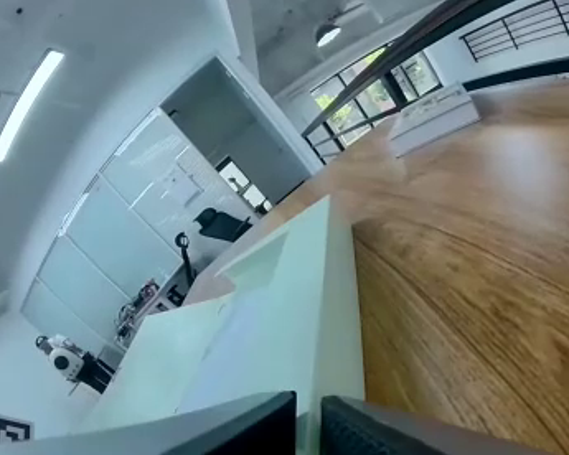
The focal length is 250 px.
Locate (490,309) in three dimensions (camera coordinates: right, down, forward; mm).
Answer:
(127, 46, 117)

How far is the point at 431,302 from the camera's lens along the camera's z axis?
156mm

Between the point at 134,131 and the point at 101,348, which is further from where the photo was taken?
the point at 101,348

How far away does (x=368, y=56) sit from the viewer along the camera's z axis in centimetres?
576.4

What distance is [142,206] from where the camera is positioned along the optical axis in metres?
3.027

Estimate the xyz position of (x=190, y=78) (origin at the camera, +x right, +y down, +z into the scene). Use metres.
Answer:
(-1.113, -1.780, 2.754)

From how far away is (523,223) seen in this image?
0.470ft

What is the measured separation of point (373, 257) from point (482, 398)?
0.180 m

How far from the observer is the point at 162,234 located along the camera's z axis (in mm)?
3128

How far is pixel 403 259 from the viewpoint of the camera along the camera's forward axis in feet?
0.712

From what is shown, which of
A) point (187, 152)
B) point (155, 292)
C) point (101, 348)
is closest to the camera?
point (155, 292)

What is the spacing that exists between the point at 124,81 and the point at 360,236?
11.829ft

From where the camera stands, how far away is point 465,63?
5.631 meters

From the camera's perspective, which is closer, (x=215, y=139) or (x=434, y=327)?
(x=434, y=327)

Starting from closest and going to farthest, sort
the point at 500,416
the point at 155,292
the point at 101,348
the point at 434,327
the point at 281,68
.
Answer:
the point at 500,416 < the point at 434,327 < the point at 155,292 < the point at 101,348 < the point at 281,68

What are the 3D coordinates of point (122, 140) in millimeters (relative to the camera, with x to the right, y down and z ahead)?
(-1982, -1116, 2828)

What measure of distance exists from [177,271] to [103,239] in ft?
4.470

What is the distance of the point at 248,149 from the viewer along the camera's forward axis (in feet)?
19.586

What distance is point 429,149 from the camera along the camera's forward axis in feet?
1.258

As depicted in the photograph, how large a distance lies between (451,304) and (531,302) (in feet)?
0.173

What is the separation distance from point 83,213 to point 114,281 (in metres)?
1.036

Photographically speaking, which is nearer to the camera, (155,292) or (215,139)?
(155,292)

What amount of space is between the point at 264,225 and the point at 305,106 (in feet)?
18.728
